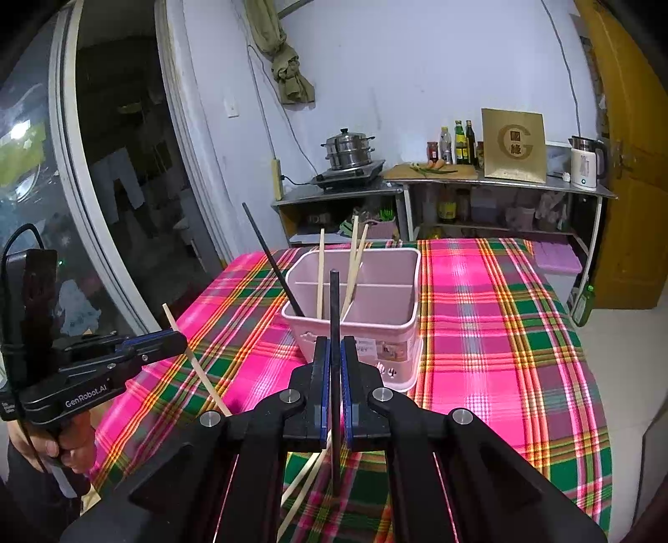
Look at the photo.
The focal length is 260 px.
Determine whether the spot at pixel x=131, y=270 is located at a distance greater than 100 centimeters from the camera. yes
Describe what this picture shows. A handheld gripper holds a dark stick over a table with a bright plaid cloth, where a pink container holds more sticks, with a kitchen counter, pot and bottles behind.
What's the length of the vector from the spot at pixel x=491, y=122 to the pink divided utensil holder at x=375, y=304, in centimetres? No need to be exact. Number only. 102
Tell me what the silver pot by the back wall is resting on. The silver pot is sitting on a dark cooktop on the counter by the wall.
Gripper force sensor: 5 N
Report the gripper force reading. The gripper force sensor reads 5 N.
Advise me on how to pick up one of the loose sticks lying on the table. Close the jaws gently across the stick near its middle, then lift it slowly so it doesn't roll or slip.
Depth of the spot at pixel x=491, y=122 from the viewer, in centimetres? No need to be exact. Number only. 75
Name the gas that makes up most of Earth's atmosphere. Nitrogen
